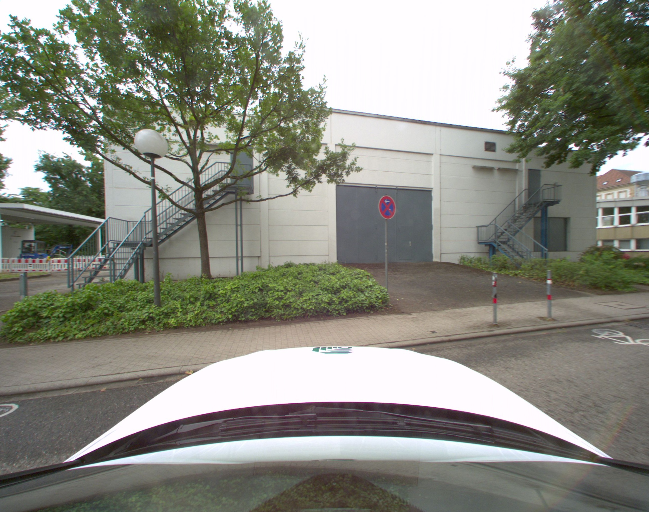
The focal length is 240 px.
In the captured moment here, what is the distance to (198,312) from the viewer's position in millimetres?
5007

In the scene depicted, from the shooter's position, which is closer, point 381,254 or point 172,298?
point 172,298

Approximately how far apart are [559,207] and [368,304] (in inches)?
717

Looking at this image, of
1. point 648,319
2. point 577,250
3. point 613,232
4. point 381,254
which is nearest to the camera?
point 648,319

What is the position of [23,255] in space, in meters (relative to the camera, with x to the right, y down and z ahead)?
(-23.92, 0.09, 18.98)

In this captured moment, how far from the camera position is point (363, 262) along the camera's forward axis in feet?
43.6

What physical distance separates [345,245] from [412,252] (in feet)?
13.2

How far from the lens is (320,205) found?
12586 mm

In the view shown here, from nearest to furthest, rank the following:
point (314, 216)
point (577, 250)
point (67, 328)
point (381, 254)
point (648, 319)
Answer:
point (67, 328), point (648, 319), point (314, 216), point (381, 254), point (577, 250)

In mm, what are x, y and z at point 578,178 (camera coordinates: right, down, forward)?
(16953, -5111, 16522)

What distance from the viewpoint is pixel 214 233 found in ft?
36.7

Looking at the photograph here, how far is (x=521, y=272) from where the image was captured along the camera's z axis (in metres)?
9.78

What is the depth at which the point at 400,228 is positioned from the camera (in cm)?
1371

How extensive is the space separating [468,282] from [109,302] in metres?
10.2

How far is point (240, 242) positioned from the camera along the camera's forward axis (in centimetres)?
1111

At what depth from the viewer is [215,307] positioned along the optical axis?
5.15 m

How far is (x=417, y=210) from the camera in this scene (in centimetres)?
1394

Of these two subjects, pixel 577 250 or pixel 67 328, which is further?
pixel 577 250

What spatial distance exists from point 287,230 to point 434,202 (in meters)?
8.60

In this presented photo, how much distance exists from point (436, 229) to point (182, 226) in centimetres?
1319

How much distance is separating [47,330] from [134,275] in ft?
20.5

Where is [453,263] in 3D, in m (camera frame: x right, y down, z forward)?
(7.49, 0.50, 14.56)

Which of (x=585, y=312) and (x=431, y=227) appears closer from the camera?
(x=585, y=312)
